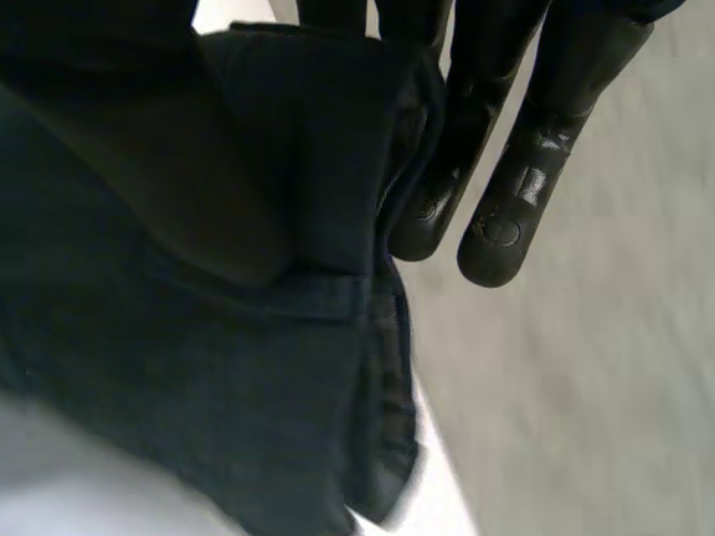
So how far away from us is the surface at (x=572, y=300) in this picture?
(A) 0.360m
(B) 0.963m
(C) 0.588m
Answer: C
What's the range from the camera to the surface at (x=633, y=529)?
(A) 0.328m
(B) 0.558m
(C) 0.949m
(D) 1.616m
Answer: B
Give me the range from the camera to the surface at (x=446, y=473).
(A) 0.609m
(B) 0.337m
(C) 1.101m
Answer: A
